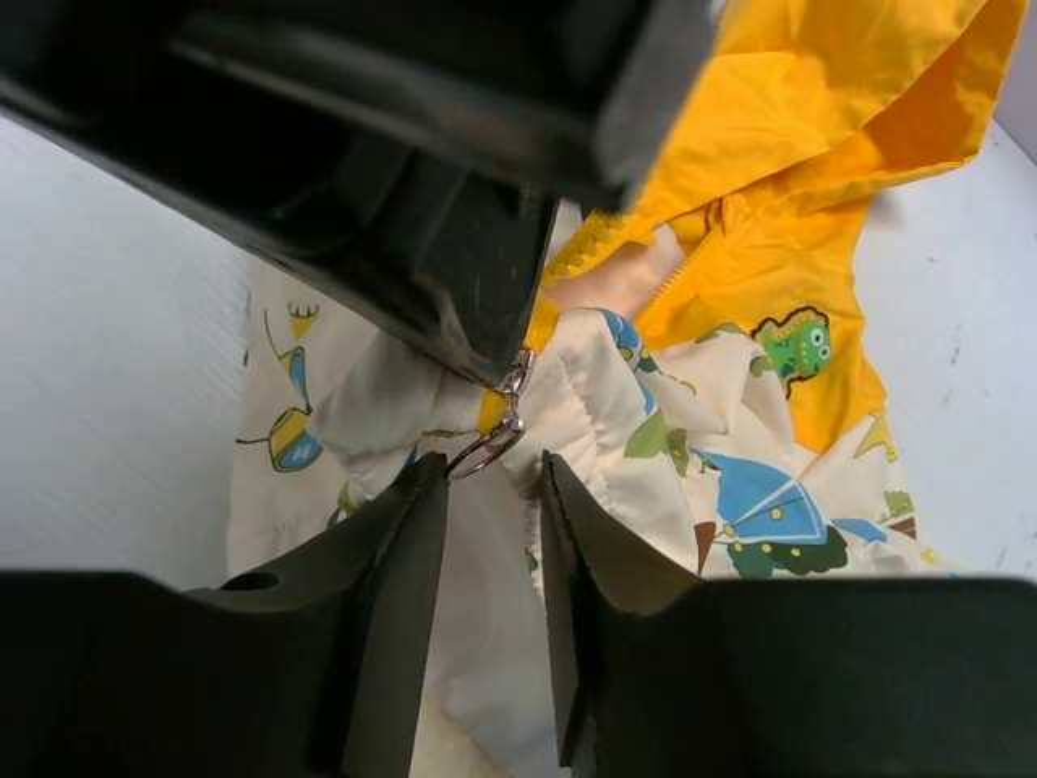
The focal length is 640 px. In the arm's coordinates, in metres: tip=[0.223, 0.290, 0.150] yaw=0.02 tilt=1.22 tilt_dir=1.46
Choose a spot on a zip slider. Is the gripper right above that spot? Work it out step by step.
Zip slider: pixel (498, 441)
Going straight down, the gripper lands at: (487, 472)
Offset right in the picture ≈ 0.002 m
Offset up in the picture ≈ 0.008 m
Picture right, in the arm's axes = (cos(yaw), sin(yaw)) = (cos(0.02), sin(0.02)) = (1.000, 0.020)
Picture up, in the arm's axes = (-sin(yaw), cos(yaw)) = (-0.020, 1.000)
Move = offset right × picture right + offset up × picture up = 0.002 × (1.000, 0.020) + 0.008 × (-0.020, 1.000) = (0.002, 0.008) m
New position = tip + move = (0.223, 0.290) + (0.002, 0.008) = (0.225, 0.298) m
Length of the move = √(0.002² + 0.008²) = 0.008 m
Lined up (within 0.02 m)? 0.008 < 0.02, so yes
